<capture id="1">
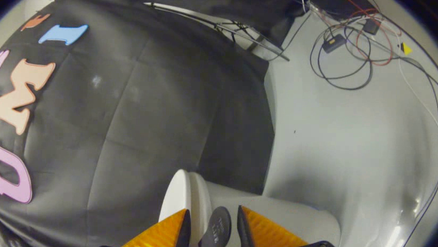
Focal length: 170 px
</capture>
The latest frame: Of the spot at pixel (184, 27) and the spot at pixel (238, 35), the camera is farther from the spot at pixel (238, 35).
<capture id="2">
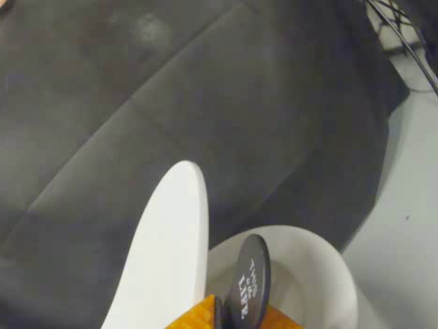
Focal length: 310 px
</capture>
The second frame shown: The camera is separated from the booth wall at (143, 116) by 0.602 m.
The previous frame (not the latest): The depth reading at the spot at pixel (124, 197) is 0.526 m.
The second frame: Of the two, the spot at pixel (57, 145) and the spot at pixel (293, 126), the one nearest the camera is the spot at pixel (57, 145).
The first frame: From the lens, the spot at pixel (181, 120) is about 0.636 m away.
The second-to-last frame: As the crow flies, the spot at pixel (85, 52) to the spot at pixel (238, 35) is 0.905 m.
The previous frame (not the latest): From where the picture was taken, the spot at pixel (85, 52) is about 0.535 m away.
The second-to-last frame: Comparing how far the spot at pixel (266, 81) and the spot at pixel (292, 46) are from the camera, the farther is the spot at pixel (266, 81).
